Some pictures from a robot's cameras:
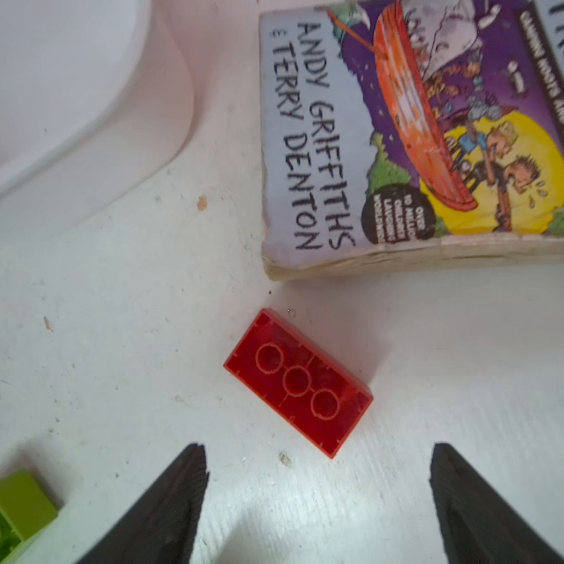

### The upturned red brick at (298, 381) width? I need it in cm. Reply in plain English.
Looks like 3.4 centimetres.

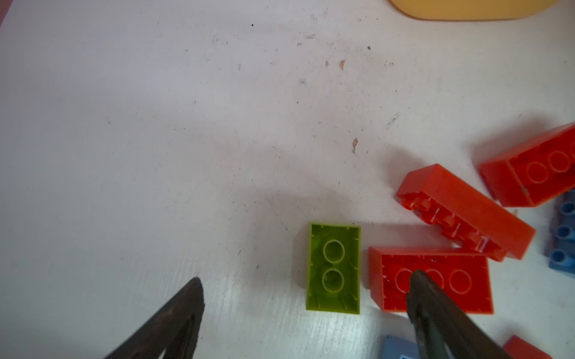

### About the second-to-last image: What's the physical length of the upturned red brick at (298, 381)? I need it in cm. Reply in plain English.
It's about 6.5 centimetres long.

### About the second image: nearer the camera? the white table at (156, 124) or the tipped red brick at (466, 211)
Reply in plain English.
The tipped red brick is nearer.

